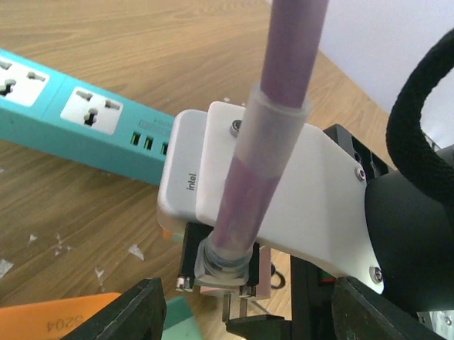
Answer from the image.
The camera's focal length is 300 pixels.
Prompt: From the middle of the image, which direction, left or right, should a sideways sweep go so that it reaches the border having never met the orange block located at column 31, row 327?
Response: Right.

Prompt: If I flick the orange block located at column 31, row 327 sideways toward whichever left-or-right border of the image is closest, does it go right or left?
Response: Left.

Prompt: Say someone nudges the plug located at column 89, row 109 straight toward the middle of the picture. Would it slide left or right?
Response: Right.

